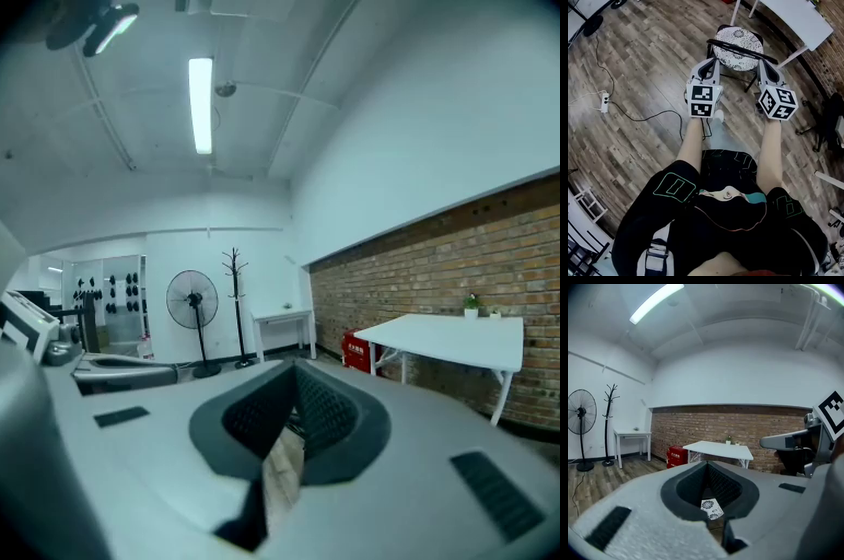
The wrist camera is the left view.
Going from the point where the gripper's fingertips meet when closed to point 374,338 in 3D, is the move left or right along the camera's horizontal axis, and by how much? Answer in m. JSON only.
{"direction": "right", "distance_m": 0.500}

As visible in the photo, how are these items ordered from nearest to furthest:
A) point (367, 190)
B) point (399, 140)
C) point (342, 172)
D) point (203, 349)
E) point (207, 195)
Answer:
point (399, 140), point (367, 190), point (342, 172), point (203, 349), point (207, 195)

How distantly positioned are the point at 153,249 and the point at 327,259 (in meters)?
2.62

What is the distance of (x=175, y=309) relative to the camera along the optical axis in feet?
6.80

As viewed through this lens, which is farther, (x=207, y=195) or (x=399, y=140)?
(x=207, y=195)

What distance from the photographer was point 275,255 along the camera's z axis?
2710 mm

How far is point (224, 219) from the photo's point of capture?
2550 millimetres

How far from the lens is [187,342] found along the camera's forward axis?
2.25 meters

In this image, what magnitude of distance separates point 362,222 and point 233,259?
70.58 inches

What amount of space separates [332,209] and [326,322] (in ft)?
5.11

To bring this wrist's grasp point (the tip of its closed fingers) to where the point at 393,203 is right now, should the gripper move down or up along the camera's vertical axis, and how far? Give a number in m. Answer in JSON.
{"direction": "up", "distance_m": 0.626}

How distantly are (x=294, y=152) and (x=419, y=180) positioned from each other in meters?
2.07

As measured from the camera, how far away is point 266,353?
2.56 meters

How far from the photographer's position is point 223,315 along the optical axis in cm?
242.0

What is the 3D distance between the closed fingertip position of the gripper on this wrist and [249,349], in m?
2.62

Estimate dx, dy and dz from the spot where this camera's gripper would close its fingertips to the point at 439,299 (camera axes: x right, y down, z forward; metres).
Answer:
(1.078, 0.081, 0.724)

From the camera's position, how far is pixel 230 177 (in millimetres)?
2622

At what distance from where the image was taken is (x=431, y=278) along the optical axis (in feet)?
2.90

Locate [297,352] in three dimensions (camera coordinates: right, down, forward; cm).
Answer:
(28.2, 118.5, 253.1)

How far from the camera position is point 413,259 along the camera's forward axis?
1006 millimetres

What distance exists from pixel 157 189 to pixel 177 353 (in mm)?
2695

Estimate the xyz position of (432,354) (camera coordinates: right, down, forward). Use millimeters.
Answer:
(582, 294, 450)

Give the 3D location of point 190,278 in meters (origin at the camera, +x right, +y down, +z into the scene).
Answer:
(-1.247, -0.022, 2.173)

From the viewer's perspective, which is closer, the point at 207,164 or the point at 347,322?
the point at 347,322

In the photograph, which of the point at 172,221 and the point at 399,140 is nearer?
the point at 399,140

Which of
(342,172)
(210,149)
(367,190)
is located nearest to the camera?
(367,190)

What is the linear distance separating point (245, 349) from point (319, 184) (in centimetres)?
260.8
